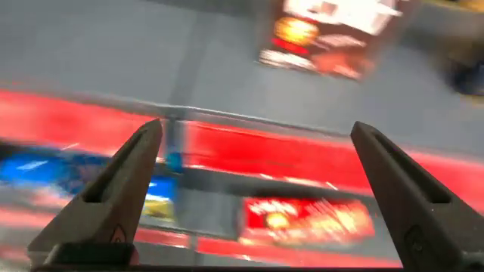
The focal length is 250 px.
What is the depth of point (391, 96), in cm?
21.7
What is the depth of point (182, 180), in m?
0.55
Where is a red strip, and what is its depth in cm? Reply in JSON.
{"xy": [290, 257], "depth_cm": 49.6}
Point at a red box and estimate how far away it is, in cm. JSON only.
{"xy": [284, 221], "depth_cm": 44.3}
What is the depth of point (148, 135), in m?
0.11
